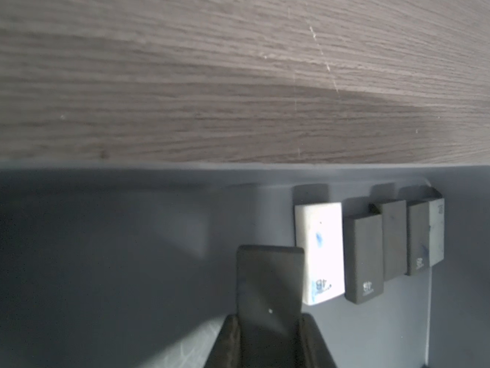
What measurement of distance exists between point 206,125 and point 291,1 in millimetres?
71

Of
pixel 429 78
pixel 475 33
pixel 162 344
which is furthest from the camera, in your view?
pixel 475 33

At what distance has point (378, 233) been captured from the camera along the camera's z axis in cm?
13.9

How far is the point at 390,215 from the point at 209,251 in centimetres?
11.1

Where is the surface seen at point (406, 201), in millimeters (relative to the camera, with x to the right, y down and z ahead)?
(110, 11, 159)

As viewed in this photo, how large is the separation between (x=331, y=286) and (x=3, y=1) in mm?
153

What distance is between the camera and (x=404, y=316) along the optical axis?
0.173 metres

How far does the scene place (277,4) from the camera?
0.376 feet

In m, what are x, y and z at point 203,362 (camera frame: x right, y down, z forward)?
(-0.017, 0.070, 0.104)

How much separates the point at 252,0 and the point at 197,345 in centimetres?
13.8

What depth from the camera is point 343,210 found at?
0.451 feet

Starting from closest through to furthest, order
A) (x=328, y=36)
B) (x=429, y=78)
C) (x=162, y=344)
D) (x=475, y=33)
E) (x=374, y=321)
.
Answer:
1. (x=162, y=344)
2. (x=328, y=36)
3. (x=374, y=321)
4. (x=429, y=78)
5. (x=475, y=33)

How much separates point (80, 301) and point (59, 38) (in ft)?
0.255

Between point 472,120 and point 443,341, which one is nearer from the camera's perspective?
point 443,341

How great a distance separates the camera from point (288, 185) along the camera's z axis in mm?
118

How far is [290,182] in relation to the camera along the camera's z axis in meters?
0.117

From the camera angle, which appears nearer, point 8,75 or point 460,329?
point 8,75

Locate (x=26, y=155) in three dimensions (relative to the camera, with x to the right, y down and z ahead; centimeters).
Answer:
(-6.4, -0.8, 7.9)

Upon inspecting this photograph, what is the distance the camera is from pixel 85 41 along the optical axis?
0.084m

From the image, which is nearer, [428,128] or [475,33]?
[428,128]

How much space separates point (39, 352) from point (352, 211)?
14.5 centimetres

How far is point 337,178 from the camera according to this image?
126 mm

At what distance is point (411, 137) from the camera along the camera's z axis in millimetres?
170
